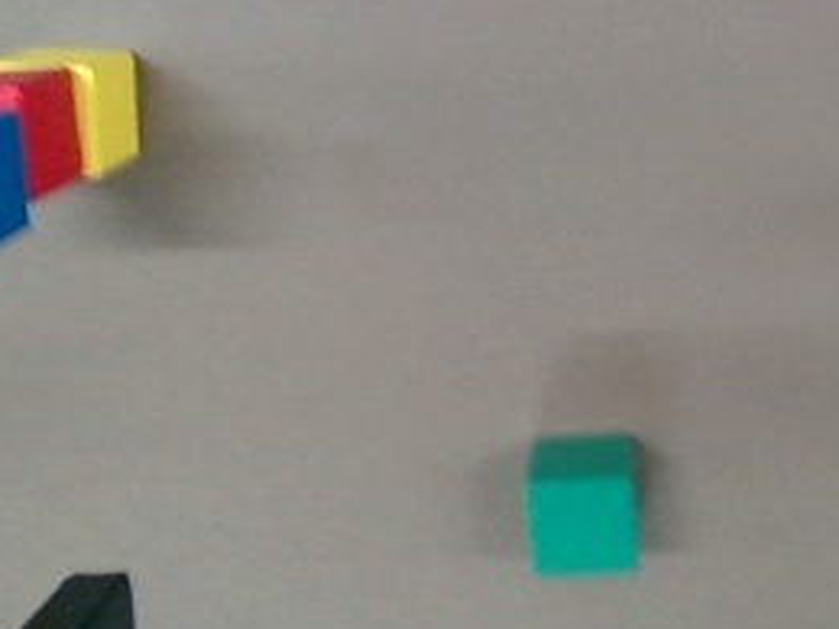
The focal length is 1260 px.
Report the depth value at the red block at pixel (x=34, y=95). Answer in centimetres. about 49.9 centimetres
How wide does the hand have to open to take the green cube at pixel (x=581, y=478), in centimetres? about 5.1 centimetres
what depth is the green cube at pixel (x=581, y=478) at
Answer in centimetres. about 57.8 centimetres
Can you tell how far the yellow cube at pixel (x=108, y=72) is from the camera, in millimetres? about 556 millimetres
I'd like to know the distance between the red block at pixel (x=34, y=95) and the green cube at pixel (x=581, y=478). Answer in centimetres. about 28.8 centimetres
